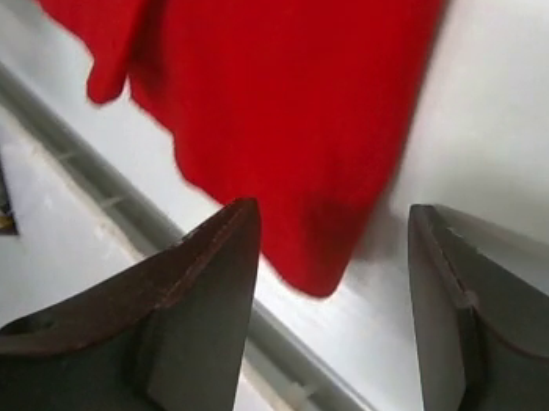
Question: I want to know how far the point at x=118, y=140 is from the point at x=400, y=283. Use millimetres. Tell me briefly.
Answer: Measured in 3D, the distance from the point at x=118, y=140 to the point at x=400, y=283 is 163 millimetres.

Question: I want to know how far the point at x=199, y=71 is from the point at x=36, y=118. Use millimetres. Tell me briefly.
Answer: Measured in 3D, the distance from the point at x=199, y=71 to the point at x=36, y=118 is 197 millimetres.

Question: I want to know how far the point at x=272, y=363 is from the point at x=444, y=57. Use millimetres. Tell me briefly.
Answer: Measured in 3D, the distance from the point at x=272, y=363 to the point at x=444, y=57 is 156 millimetres.

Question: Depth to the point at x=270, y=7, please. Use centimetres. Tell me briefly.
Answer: From the viewpoint of this photo, the point at x=270, y=7 is 15.8 centimetres away.

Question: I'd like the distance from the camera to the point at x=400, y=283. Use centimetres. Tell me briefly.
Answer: From the viewpoint of this photo, the point at x=400, y=283 is 16.3 centimetres away.

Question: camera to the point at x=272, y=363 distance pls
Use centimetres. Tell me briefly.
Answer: The point at x=272, y=363 lies at roughly 24.5 centimetres from the camera.

